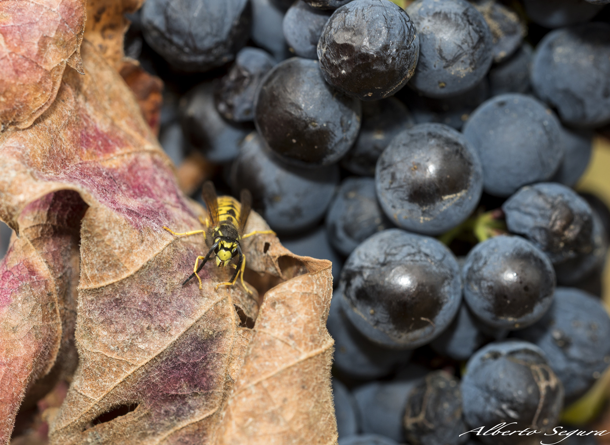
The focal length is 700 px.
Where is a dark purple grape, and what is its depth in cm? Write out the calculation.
Location: (401, 288)
Opposite edges: (341, 280), (460, 297)
Span in pixels = sqrt((460 - 341)^2 + (297 - 280)^2) = 120 px
True span: about 1.5 cm
Depth = focal length * true span / span in pixels = 700 * 1.5 / 120 = 8.8 cm
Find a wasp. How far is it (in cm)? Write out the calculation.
Location: (222, 232)
Opposite edges: (215, 289), (226, 197)
Span in pixels = sqrt((226 - 215)^2 + (289 - 197)^2) = 93 px
True span: about 1.2 cm
Depth = focal length * true span / span in pixels = 700 * 1.2 / 93 = 9.0 cm
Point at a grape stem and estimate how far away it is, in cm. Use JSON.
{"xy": [477, 226], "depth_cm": 9.6}
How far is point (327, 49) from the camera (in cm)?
7.9
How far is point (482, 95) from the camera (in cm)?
9.5
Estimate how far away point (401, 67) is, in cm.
7.8
